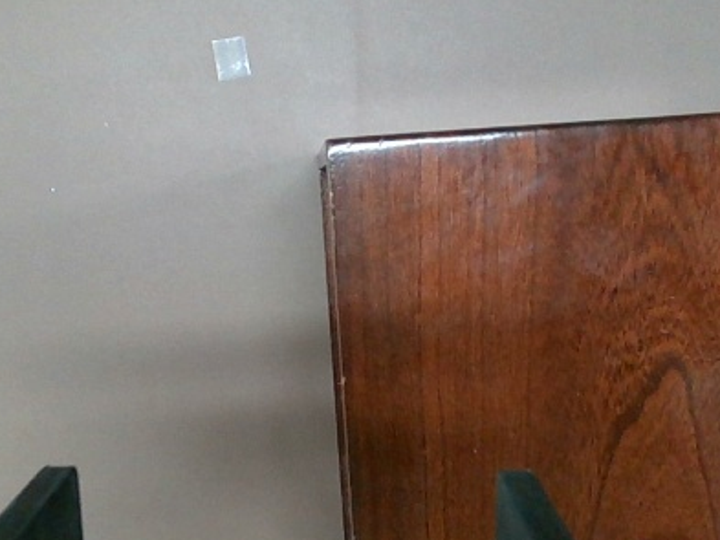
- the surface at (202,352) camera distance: 0.548 meters
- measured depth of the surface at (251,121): 0.524 meters
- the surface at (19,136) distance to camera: 0.513 meters
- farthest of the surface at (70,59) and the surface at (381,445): the surface at (70,59)
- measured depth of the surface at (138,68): 0.512 meters
